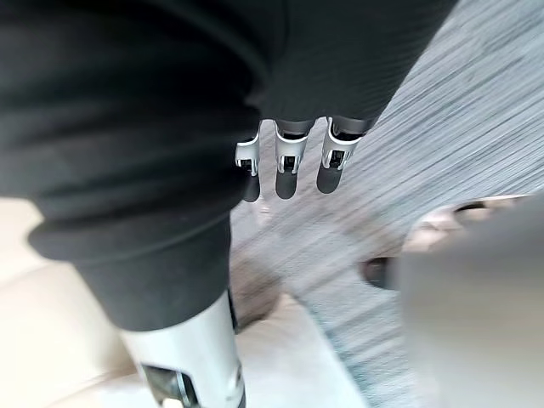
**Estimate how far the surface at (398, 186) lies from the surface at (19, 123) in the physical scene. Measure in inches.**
around 23.2 inches

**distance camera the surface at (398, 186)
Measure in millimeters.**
around 536 millimeters

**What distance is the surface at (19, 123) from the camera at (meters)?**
around 0.039 meters

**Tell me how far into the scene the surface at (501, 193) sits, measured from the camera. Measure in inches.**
around 18.6 inches

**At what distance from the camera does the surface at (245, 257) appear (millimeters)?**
around 649 millimeters

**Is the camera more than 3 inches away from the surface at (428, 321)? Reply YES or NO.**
YES

